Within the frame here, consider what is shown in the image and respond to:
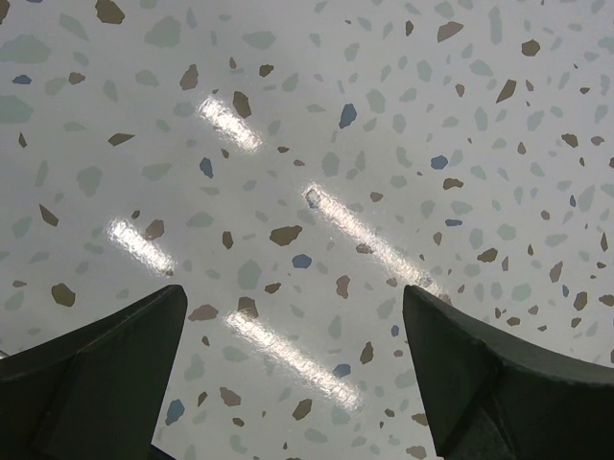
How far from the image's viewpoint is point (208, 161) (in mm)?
287

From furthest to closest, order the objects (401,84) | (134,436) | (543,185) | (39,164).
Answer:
(543,185), (401,84), (39,164), (134,436)

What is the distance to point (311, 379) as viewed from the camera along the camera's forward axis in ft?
1.021

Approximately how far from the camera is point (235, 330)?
0.298m

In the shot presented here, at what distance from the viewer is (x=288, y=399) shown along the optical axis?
0.309 m

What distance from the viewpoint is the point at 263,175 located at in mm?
295

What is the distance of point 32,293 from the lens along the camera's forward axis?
27.0 cm

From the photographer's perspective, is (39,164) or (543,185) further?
(543,185)

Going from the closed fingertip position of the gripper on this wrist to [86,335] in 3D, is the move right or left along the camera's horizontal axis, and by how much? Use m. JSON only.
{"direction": "left", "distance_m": 0.049}

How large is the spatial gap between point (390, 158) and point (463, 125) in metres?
0.073

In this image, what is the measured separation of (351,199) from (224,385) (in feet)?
0.598

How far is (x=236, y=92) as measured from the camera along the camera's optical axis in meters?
0.288

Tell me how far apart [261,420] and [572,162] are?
36.0 cm

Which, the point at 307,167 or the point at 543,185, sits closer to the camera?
the point at 307,167

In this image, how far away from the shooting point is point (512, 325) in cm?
34.2

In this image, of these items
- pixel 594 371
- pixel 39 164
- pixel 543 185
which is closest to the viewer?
pixel 594 371

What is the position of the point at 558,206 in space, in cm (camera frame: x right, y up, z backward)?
(22.8, 2.5, -34.4)

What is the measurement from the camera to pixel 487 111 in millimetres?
326

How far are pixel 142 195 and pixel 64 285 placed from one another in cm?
8.7

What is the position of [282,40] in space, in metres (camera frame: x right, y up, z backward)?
(-0.024, 0.151, -0.292)

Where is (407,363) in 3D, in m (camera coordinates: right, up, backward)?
(0.082, -0.114, -0.326)

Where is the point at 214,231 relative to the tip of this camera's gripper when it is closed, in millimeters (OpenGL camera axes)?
(-69, 26, -143)

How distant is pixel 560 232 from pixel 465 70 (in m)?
0.174

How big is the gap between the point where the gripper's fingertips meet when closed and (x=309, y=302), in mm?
162

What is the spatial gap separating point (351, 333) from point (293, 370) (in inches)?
2.26

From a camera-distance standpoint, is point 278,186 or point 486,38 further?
point 486,38

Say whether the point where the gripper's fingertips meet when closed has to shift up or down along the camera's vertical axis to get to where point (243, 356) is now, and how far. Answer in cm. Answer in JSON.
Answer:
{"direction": "down", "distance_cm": 7.5}
